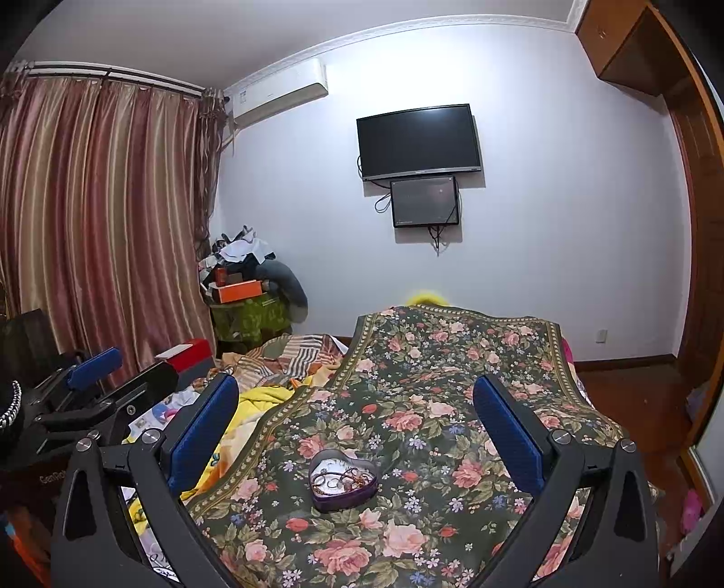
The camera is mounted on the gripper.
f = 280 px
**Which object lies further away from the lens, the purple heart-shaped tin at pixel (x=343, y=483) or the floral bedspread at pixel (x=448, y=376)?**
I'd go with the floral bedspread.

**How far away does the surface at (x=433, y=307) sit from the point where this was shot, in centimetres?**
I'd estimate 106.0 cm.

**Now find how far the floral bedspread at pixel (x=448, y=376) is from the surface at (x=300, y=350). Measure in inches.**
Best guess: 32.1 in.

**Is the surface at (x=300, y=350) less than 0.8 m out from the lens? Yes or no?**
no

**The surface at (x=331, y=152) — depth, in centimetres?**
It's 173.2 cm away.

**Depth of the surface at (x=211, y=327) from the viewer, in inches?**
The camera is 72.7 in from the surface at (x=211, y=327).

